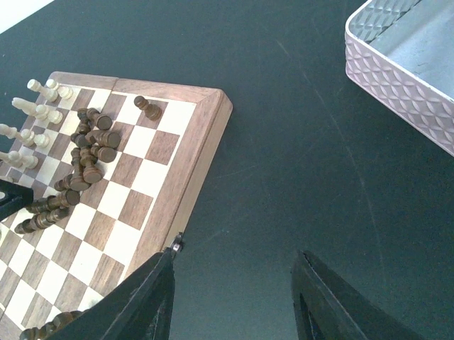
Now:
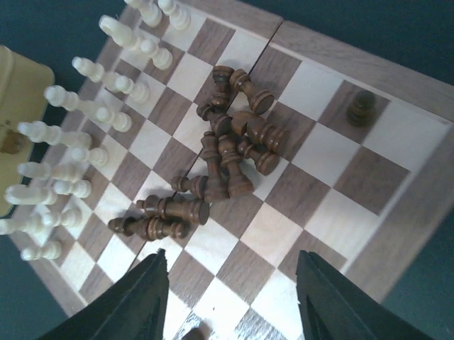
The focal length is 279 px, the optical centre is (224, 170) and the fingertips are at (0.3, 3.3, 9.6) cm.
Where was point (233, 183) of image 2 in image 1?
[86, 171]
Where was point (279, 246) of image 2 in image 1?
[118, 205]
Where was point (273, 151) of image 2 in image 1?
[106, 146]
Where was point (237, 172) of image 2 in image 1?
[91, 166]
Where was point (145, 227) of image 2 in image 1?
[35, 219]
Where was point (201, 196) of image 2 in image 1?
[69, 186]
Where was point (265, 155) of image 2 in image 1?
[101, 148]
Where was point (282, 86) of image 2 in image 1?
[117, 112]
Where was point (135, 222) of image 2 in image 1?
[30, 220]
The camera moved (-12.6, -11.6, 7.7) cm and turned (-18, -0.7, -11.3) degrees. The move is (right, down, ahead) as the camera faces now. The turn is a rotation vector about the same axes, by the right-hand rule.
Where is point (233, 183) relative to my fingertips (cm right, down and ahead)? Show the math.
Same point in image 1: (86, 171)
Lens distortion: small
With the camera's turn undone = (86, 171) rotated by (18, 0.7, 11.3) degrees = (93, 52)
Parallax in x = 93 - 233 = -140 px
Pixels from centre = 93 - 224 = -131 px
Depth = (focal length * move right - pixels from centre * move ahead) / parallax = (279 * (-12.6) - (-131) * 7.7) / (-140) = (-3515.4 - (-1008.7)) / (-140) = -2506.7 / (-140) = 17.9 cm
Right of the camera = (x - centre x) * depth / focal length = (233 - 224) * 17.9 / 279 = 0.6 cm
Down from the camera = (y - centre y) * depth / focal length = (183 - 170) * 17.9 / 279 = 0.8 cm
Offset = (right, down, depth) - fingertips = (0.6, 0.8, 17.9) - (0.3, 3.3, 9.6) = (0.3, -2.5, 8.3) cm
Between the fingers? no
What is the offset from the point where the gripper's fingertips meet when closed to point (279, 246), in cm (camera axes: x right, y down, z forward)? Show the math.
Same point in image 1: (118, 205)
Lens distortion: small
With the camera's turn undone = (118, 205) rotated by (18, 0.7, 11.3) degrees = (124, 95)
Parallax in x = 124 - 279 = -155 px
Pixels from centre = 124 - 224 = -100 px
Depth = (focal length * move right - pixels from centre * move ahead) / parallax = (279 * (-12.6) - (-100) * 7.7) / (-155) = (-3515.4 - (-770)) / (-155) = -2745.4 / (-155) = 17.7 cm
Right of the camera = (x - centre x) * depth / focal length = (279 - 224) * 17.7 / 279 = 3.5 cm
Down from the camera = (y - centre y) * depth / focal length = (246 - 170) * 17.7 / 279 = 4.8 cm
Offset = (right, down, depth) - fingertips = (3.5, 4.8, 17.7) - (0.3, 3.3, 9.6) = (3.2, 1.5, 8.1) cm
Between the fingers? no
